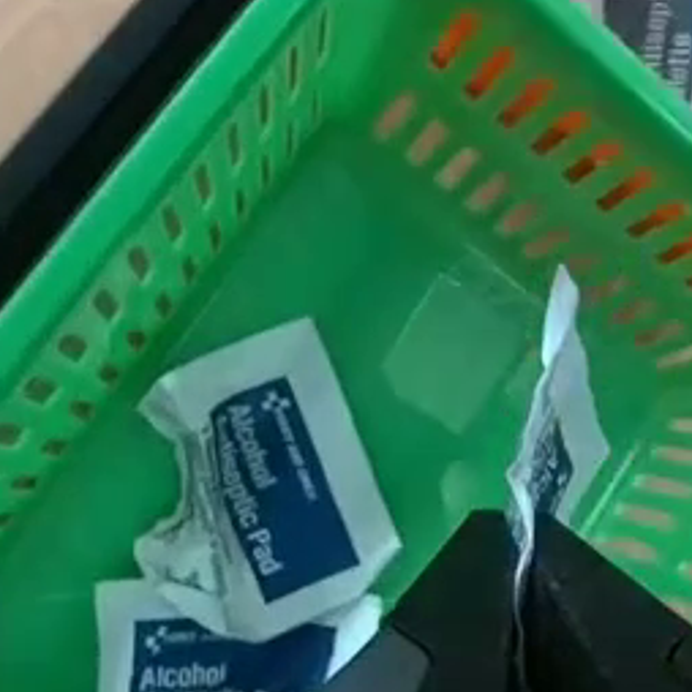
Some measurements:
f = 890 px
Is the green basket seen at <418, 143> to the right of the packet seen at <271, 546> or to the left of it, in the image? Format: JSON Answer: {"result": "right"}
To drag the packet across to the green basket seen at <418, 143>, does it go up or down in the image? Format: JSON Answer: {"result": "up"}
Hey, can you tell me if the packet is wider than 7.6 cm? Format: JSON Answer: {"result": false}
